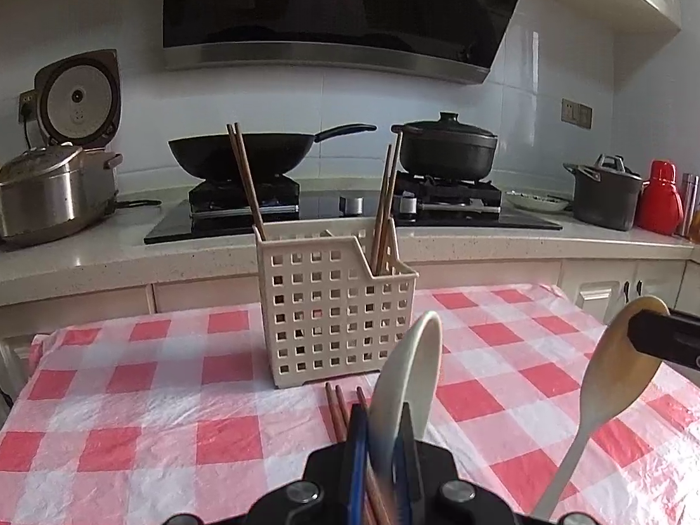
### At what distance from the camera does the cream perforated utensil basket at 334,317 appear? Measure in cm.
around 36.4 cm

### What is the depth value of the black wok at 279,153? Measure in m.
around 0.664 m

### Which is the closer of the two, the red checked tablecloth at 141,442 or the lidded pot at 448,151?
the red checked tablecloth

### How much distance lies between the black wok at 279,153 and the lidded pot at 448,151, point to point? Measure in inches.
around 13.9 in

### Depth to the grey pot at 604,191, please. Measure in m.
around 0.868 m

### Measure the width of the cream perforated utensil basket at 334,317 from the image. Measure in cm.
around 14.6 cm

